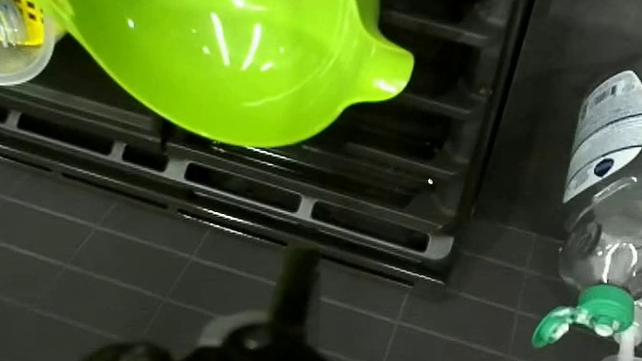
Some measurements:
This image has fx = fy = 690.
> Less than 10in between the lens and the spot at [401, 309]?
no
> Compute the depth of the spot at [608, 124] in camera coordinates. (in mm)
Depth: 445mm.
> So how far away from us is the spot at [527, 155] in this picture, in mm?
Looks like 597mm.
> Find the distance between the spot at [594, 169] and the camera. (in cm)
About 42.7cm from the camera.
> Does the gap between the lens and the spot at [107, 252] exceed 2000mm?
no
